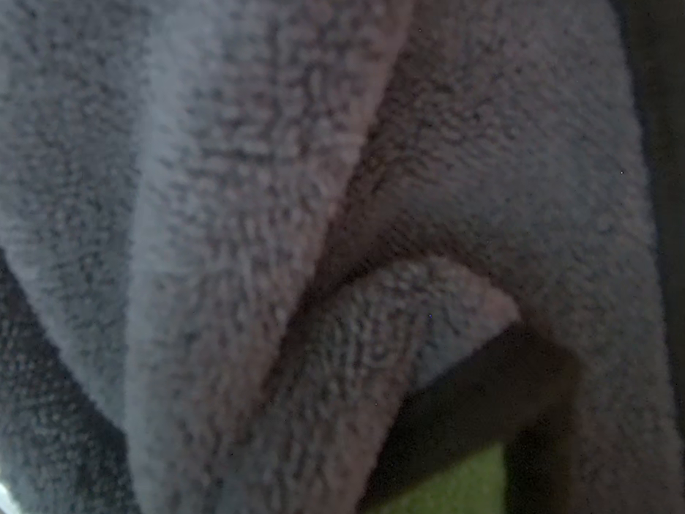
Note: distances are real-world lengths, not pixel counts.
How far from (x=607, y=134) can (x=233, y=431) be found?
67 mm

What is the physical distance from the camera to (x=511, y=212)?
8.1 cm

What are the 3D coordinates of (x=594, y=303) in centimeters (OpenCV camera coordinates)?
(3.8, 0.6, 8.7)

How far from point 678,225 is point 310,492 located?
0.215 ft

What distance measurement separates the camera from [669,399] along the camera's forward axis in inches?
3.72

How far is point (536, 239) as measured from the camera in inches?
3.27

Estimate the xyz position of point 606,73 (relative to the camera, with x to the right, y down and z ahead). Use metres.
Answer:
(0.038, -0.026, 0.078)

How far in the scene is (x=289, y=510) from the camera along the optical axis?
0.214 feet

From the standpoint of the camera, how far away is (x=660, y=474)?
9.8 centimetres

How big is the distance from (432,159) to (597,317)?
0.116 feet

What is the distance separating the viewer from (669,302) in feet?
0.294

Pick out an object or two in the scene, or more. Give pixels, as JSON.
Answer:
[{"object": "grey fleece cloth", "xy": [229, 64]}]

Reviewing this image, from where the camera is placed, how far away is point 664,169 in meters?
0.083

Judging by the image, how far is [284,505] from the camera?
0.065 metres
